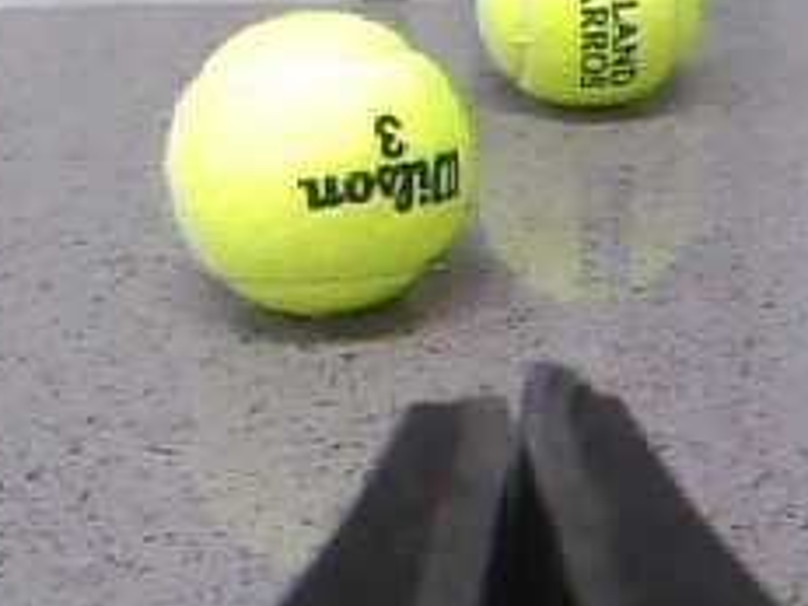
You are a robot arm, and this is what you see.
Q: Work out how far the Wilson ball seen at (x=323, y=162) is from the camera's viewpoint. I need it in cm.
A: 35.8
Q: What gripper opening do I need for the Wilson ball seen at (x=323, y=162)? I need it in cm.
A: 6.8
